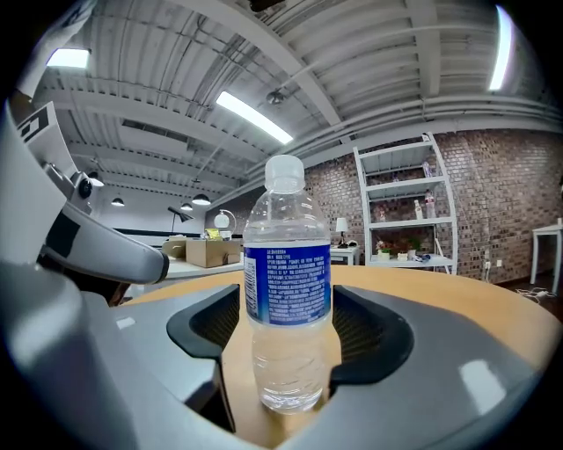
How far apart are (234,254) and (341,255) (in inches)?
45.15

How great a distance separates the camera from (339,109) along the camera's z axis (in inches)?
66.38

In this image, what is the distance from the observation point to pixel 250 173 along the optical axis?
337.3cm

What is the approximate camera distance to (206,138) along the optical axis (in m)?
1.946

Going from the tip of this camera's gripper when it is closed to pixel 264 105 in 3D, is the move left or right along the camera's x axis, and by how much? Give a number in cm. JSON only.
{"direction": "left", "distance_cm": 29.8}

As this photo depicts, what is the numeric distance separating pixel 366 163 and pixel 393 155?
0.366 meters

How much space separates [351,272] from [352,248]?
0.982 metres

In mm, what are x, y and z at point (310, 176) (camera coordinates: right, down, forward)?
(555, -947, 2561)

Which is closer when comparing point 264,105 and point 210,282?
point 210,282

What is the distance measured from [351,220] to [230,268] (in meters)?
1.952

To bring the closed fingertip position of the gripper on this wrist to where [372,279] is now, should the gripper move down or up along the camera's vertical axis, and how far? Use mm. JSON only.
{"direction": "down", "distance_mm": 169}

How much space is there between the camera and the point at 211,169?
3.552m

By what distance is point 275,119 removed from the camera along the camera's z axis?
77.64 inches

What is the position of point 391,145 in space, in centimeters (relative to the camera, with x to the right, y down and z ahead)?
(171.8, -124.0, 158.1)

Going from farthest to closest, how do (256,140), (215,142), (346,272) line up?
1. (256,140)
2. (215,142)
3. (346,272)

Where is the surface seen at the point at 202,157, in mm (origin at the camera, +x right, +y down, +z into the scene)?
(-1832, -1479, 2545)

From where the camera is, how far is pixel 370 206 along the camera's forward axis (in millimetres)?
1779

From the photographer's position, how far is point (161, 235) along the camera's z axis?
159.9cm

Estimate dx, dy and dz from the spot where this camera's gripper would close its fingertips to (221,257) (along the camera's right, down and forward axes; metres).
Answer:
(-0.318, 0.126, 0.534)

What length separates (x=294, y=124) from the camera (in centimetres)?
210.7

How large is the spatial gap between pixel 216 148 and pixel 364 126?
254.5cm

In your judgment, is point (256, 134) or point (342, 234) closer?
point (342, 234)

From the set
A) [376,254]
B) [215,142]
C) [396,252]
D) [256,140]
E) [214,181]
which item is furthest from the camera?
[214,181]

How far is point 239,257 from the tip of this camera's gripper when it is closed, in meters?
0.724

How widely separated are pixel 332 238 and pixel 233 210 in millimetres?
3610

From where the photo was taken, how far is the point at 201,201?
10.739 ft

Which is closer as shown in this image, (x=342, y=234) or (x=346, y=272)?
(x=346, y=272)
